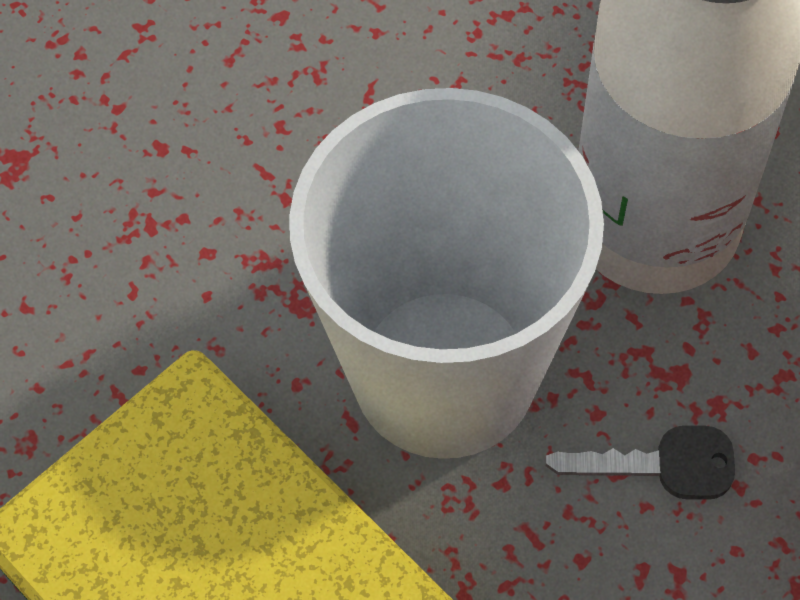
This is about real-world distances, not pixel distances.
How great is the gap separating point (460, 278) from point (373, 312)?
0.079 feet

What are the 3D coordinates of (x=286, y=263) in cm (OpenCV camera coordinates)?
(-3.0, -1.0, 44.8)

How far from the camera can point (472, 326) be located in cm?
43.4

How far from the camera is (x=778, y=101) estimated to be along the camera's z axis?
1.228 ft

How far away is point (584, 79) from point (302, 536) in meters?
0.162

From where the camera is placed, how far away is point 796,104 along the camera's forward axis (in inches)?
18.40

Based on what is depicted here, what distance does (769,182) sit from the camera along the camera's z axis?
1.498 feet

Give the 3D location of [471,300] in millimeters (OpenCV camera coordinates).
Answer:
(18, 0, 438)

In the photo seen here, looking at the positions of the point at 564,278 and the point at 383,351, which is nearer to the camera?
the point at 383,351

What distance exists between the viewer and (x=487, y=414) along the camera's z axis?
39.0 cm

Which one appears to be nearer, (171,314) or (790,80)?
(790,80)

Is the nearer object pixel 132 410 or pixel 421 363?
pixel 421 363

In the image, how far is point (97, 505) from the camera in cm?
39.1

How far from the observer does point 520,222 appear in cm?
40.1

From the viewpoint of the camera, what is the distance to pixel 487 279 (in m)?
0.428

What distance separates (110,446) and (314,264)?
71 mm

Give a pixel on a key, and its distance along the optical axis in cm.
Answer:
(670, 463), 41.8 cm

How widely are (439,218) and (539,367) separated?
0.053 meters
